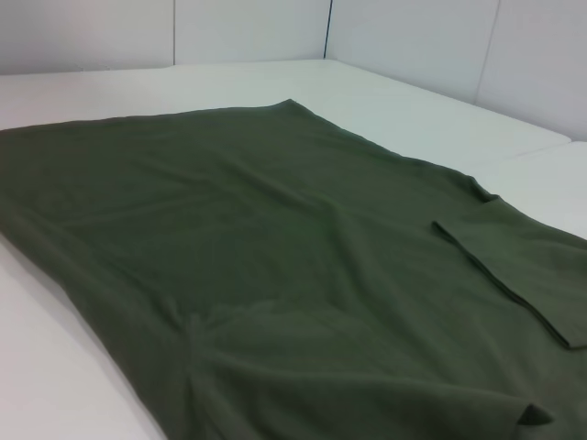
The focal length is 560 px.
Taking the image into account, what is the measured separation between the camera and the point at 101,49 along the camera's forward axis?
93.7cm

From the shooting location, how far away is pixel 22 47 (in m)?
0.864

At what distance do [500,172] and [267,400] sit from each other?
0.516m

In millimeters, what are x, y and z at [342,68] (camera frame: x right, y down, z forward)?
(117, -330, 1186)

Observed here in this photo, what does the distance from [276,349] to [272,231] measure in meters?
0.163

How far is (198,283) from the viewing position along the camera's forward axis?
0.409 m

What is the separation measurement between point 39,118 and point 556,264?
1.965 feet

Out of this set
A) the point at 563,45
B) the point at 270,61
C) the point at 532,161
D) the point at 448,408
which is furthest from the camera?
the point at 270,61

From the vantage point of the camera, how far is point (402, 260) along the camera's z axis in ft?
1.536

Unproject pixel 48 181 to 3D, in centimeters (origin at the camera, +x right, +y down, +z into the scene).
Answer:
(-22.9, -4.1, 54.0)

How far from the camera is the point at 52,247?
0.434 metres

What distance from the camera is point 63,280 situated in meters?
0.397

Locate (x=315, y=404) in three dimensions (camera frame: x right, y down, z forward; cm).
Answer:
(1.5, 9.8, 30.4)

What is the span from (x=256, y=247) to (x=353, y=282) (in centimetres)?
8.8

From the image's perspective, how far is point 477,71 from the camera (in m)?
1.012

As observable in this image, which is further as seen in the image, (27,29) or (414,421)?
(27,29)

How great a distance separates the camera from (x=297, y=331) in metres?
0.368

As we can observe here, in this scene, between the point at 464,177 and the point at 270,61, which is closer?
the point at 464,177

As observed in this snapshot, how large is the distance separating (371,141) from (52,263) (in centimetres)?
46.0

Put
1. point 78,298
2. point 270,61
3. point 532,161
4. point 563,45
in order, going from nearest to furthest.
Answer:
point 78,298 < point 532,161 < point 563,45 < point 270,61

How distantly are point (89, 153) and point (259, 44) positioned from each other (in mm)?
619

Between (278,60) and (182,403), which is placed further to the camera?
(278,60)

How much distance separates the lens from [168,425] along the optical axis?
29.0 centimetres
